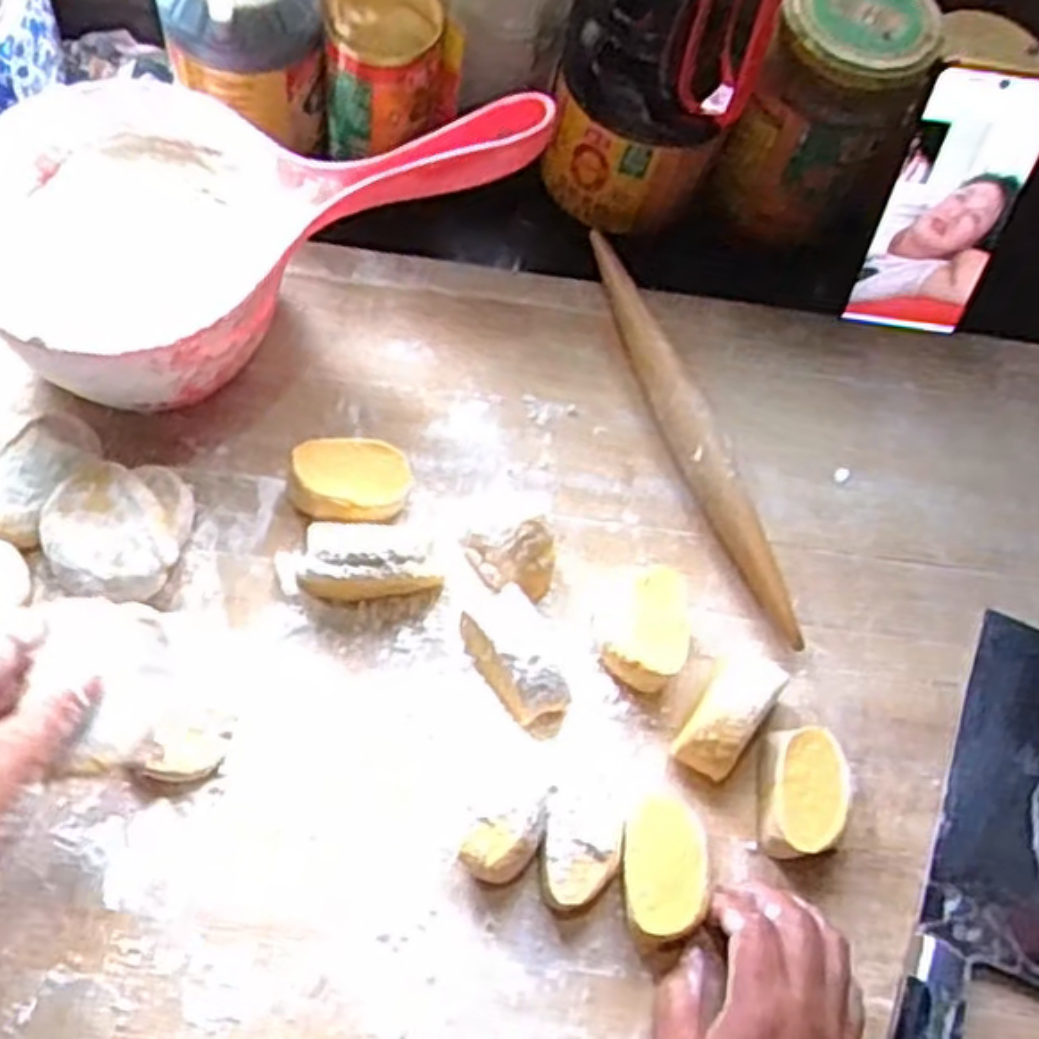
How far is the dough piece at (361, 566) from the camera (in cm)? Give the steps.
Endpoints: (296, 562), (444, 568)
Actual span ≈ 7.2 cm
Span in the image = sqrt((444 - 296)^2 + (568 - 562)^2) = 148 px
Focal length ≈ 1070 px
Distance from the camera = focal length * actual span / span in the image = 1070 * 7.2 / 148 = 52.1 cm
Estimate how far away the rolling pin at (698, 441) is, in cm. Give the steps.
Endpoints: (591, 230), (791, 649)
Actual span ≈ 24.8 cm
Span in the image = sqrt((791 - 591)^2 + (649 - 230)^2) = 464 px
Distance from the camera = focal length * actual span / span in the image = 1070 * 24.8 / 464 = 57.2 cm
